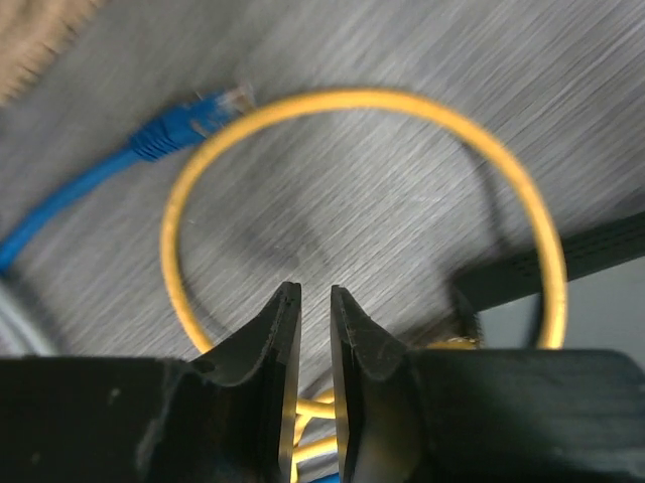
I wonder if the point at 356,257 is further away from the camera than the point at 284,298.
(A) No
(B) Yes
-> (B)
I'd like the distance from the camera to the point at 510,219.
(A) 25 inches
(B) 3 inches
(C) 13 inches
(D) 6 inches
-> (D)
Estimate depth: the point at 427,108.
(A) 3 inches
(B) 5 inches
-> (B)
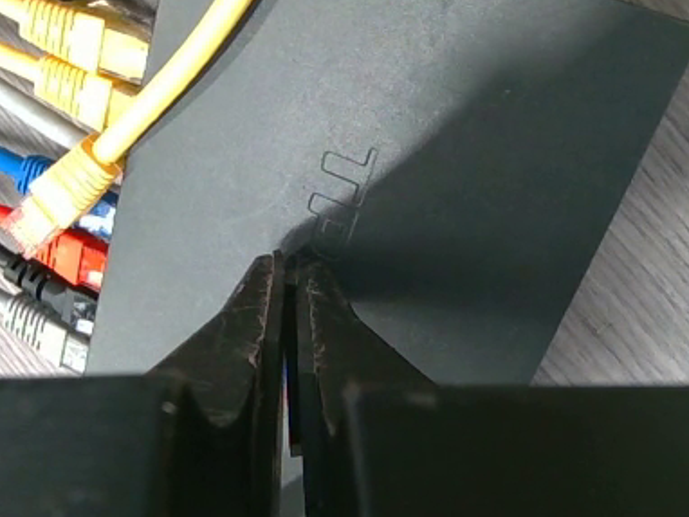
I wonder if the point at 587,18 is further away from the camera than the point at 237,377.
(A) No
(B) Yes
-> (B)
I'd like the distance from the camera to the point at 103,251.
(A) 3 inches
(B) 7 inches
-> (B)
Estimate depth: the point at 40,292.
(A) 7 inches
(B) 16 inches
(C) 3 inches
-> (A)
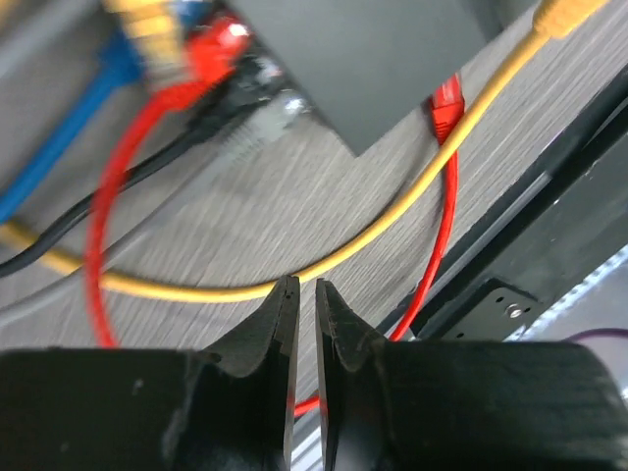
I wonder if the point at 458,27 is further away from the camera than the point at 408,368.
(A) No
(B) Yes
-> (B)
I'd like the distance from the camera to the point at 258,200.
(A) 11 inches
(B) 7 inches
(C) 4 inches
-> (B)
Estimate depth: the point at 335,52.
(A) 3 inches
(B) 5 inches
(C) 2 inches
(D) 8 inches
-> (B)
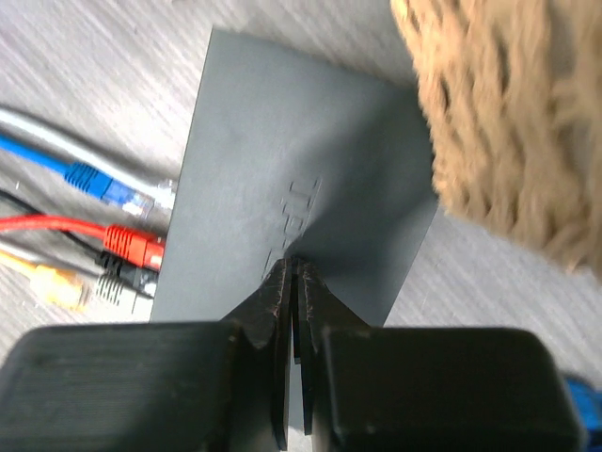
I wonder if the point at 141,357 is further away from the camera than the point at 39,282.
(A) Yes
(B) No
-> (B)
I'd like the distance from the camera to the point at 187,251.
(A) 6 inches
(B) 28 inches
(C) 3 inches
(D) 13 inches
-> (A)
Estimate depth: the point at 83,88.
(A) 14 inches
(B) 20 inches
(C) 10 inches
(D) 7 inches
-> (D)
